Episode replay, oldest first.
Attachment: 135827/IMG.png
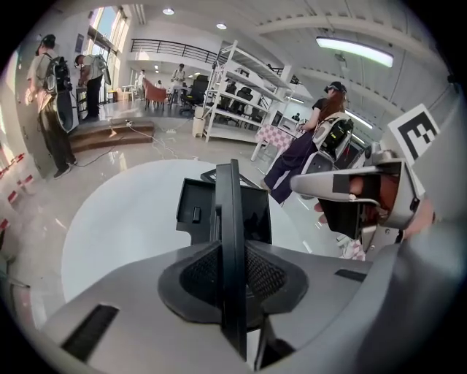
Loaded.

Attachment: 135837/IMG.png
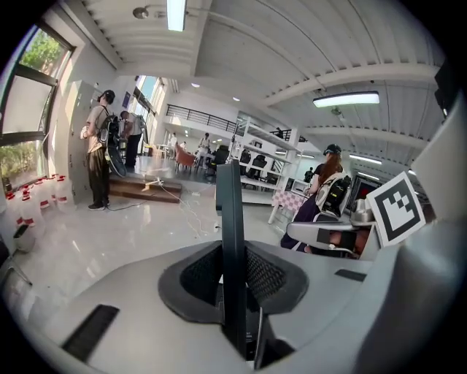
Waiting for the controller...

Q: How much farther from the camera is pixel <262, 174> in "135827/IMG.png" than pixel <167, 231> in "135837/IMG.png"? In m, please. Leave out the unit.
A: 0.67
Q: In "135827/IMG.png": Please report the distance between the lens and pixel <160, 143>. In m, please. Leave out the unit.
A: 1.56
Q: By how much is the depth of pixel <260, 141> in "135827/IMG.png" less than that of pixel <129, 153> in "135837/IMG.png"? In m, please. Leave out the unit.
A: 0.46
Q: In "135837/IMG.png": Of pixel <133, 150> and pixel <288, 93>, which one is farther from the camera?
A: pixel <133, 150>
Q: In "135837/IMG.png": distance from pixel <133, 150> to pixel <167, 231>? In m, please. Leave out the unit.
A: 2.60
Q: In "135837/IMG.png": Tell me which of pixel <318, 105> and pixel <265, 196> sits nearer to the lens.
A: pixel <318, 105>
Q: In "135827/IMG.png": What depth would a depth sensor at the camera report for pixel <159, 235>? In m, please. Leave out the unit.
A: 0.17
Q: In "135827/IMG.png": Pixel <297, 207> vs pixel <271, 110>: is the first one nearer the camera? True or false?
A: True
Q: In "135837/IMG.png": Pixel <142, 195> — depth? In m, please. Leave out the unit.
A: 1.70
